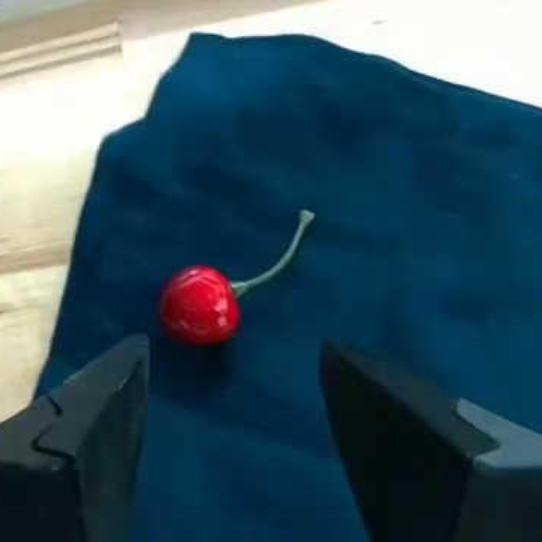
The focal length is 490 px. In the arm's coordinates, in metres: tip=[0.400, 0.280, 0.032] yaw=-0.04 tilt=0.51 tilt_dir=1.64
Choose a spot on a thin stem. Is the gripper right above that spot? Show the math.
Thin stem: pixel (241, 286)
Spot straight below the gripper: (241, 359)
Error right in the image ≈ 0.000 m
Error up in the image ≈ 0.021 m
Image right, in the arm's axes = (cos(yaw), sin(yaw)) = (cos(-0.04), sin(-0.04)) = (0.999, -0.040)
Image up, in the arm's axes = (-sin(yaw), cos(yaw)) = (0.040, 0.999)
Move = error right × image right + error up × image up = 0.000 × (0.999, -0.040) + 0.021 × (0.040, 0.999) = (0.001, 0.021) m
Goal = tip + move = (0.400, 0.280) + (0.001, 0.021) = (0.401, 0.301) m
Distance to move = √(0.001² + 0.021²) = 0.021 m
Lined up (within 0.02 m)? 0.021 ≥ 0.02, so no
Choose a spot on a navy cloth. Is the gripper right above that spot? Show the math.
Navy cloth: pixel (485, 264)
Spot straight below the gripper: (241, 359)
Error right in the image ≈ 0.069 m
Error up in the image ≈ 0.026 m
Image right, in the arm's axes = (cos(yaw), sin(yaw)) = (cos(-0.04), sin(-0.04)) = (0.999, -0.040)
Image up, in the arm's axes = (-sin(yaw), cos(yaw)) = (0.040, 0.999)
Move = error right × image right + error up × image up = 0.069 × (0.999, -0.040) + 0.026 × (0.040, 0.999) = (0.070, 0.023) m
Goal = tip + move = (0.400, 0.280) + (0.070, 0.023) = (0.470, 0.303) m
Distance to move = √(0.070² + 0.023²) = 0.074 m
Lined up (within 0.02 m)? 0.074 ≥ 0.02, so no
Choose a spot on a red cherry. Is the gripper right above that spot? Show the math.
Red cherry: pixel (197, 303)
Spot straight below the gripper: (241, 359)
Error right in the image ≈ -0.012 m
Error up in the image ≈ 0.016 m
Image right, in the arm's axes = (cos(yaw), sin(yaw)) = (cos(-0.04), sin(-0.04)) = (0.999, -0.040)
Image up, in the arm's axes = (-sin(yaw), cos(yaw)) = (0.040, 0.999)
Move = error right × image right + error up × image up = -0.012 × (0.999, -0.040) + 0.016 × (0.040, 0.999) = (-0.011, 0.016) m
Goal = tip + move = (0.400, 0.280) + (-0.011, 0.016) = (0.389, 0.296) m
Distance to move = √((-0.011)² + 0.016²) = 0.019 m
Lined up (within 0.02 m)? 0.019 < 0.02, so yes
